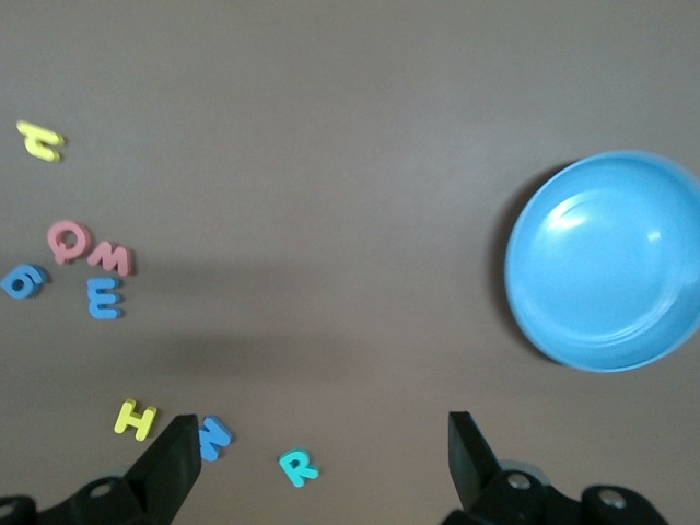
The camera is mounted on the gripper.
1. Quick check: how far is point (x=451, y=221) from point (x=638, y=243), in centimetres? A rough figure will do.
about 18 centimetres
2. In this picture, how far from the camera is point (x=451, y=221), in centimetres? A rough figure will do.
about 39 centimetres
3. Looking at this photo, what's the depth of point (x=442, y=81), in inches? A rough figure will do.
about 15 inches
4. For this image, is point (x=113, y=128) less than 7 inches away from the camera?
no
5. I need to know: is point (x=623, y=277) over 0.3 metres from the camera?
yes
